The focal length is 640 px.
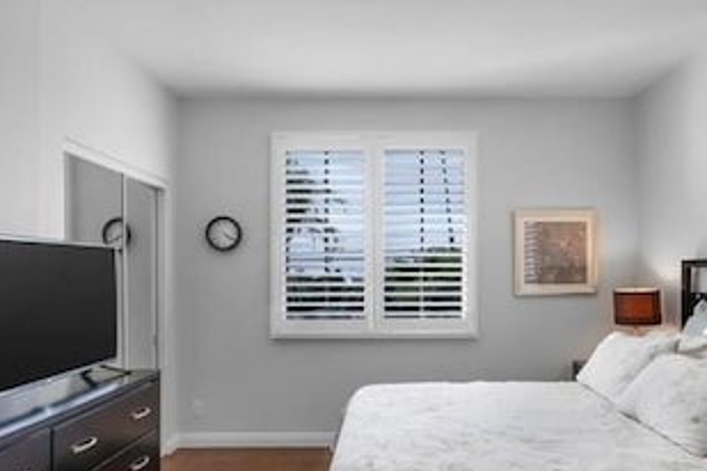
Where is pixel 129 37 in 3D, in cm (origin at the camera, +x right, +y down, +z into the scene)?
(-122, -108, 369)

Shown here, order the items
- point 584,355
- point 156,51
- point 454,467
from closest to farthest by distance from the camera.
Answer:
point 454,467, point 156,51, point 584,355

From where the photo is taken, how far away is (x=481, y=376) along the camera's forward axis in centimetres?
468

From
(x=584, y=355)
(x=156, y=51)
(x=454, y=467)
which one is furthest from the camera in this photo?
(x=584, y=355)

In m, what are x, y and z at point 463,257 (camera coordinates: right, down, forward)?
(0.83, 0.17, 4.73)

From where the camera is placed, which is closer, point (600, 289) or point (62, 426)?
point (62, 426)

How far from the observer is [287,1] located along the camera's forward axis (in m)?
3.13

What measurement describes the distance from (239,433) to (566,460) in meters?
3.21

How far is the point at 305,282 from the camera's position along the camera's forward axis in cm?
480

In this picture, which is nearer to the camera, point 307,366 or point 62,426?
point 62,426

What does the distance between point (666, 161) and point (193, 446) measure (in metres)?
3.91

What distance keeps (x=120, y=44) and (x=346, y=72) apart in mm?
1336

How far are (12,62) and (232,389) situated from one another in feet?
9.03

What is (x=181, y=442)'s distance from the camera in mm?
4760

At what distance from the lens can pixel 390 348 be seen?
4726 millimetres

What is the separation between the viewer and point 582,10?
3.18m

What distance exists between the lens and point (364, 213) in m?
4.78

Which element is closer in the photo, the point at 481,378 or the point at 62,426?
the point at 62,426

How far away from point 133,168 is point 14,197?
1261mm

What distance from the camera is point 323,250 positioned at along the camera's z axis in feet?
15.7

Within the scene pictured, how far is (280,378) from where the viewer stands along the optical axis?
15.6ft

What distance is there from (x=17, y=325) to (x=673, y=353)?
273 centimetres

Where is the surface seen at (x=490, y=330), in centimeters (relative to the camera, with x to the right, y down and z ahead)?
(104, 72, 469)
